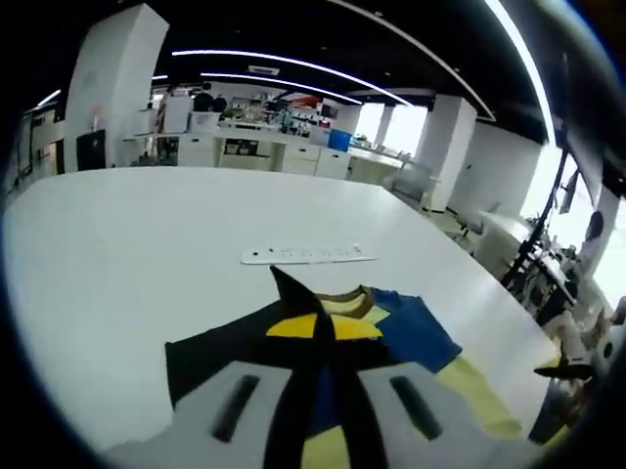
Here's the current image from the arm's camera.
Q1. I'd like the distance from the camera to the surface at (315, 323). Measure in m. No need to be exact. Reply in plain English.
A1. From the viewpoint of this photo, the surface at (315, 323) is 0.1 metres away.

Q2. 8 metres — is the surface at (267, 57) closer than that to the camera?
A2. yep

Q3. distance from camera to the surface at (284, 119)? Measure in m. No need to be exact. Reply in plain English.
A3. From where the picture was taken, the surface at (284, 119) is about 5.1 metres away.

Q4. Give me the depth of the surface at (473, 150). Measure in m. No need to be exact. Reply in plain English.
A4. Judging by eye, the surface at (473, 150) is 3.7 metres from the camera.

